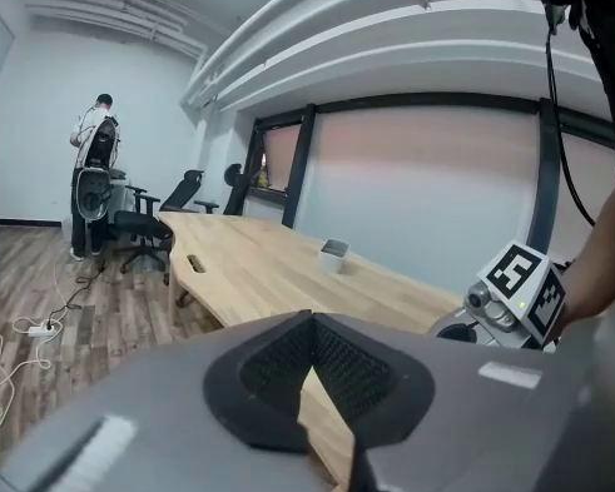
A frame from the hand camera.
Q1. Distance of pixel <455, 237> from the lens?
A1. 92.5 cm

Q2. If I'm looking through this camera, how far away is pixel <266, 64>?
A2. 123.2 cm

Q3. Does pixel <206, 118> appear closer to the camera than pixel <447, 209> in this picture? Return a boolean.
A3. false

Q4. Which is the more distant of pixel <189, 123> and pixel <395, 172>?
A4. pixel <189, 123>

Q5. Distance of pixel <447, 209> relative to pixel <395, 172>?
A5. 41.5 cm

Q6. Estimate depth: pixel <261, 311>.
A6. 38.3 cm

